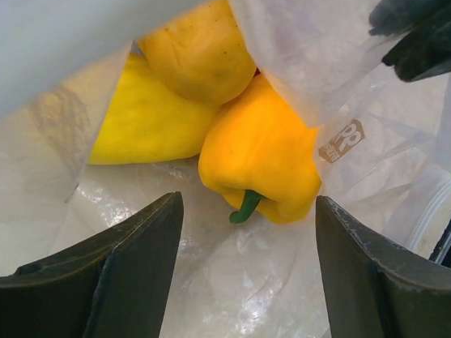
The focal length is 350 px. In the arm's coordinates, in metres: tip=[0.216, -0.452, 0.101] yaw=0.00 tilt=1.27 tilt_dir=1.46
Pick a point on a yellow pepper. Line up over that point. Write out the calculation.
Yellow pepper: at (257, 165)
Where the gripper would land: (205, 235)
Gap right in the picture ≈ 0.009 m
Gap up in the picture ≈ 0.023 m
Picture right, in the arm's axes = (cos(yaw), sin(yaw)) = (cos(0.00), sin(0.00)) = (1.000, 0.000)
Picture up, in the arm's axes = (-sin(yaw), cos(yaw)) = (0.000, 1.000)
Move = gap right × picture right + gap up × picture up = 0.009 × (1.000, 0.000) + 0.023 × (0.000, 1.000) = (0.009, 0.023) m
Target = tip + move = (0.216, -0.452) + (0.009, 0.023) = (0.225, -0.429) m
Distance to move = √(0.009² + 0.023²) = 0.025 m
Lined up before the move (within 0.02 m)? 0.025 ≥ 0.02, so no
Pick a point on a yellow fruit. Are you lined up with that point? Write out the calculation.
Yellow fruit: at (156, 123)
Where the gripper would land: (205, 235)
Gap right in the picture ≈ -0.040 m
Gap up in the picture ≈ 0.049 m
Picture right, in the arm's axes = (cos(yaw), sin(yaw)) = (cos(0.00), sin(0.00)) = (1.000, 0.000)
Picture up, in the arm's axes = (-sin(yaw), cos(yaw)) = (0.000, 1.000)
Move = gap right × picture right + gap up × picture up = -0.040 × (1.000, 0.000) + 0.049 × (0.000, 1.000) = (-0.040, 0.049) m
Target = tip + move = (0.216, -0.452) + (-0.040, 0.049) = (0.176, -0.403) m
Distance to move = √((-0.040)² + 0.049²) = 0.063 m
Lined up (within 0.02 m)? 0.063 ≥ 0.02, so no
